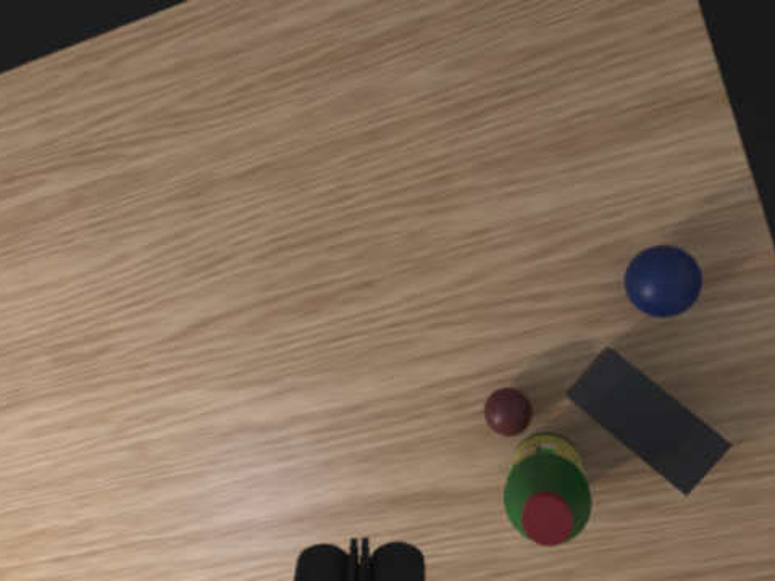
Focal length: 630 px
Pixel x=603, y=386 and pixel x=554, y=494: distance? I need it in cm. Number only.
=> 11.8
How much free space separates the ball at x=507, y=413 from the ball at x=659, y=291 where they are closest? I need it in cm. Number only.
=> 11.2
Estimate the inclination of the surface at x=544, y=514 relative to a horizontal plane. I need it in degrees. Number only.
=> 0
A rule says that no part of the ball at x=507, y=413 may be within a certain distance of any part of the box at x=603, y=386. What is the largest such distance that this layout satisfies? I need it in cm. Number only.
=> 3.0
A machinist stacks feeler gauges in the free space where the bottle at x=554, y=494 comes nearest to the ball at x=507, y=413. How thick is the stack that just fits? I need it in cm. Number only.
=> 0.8
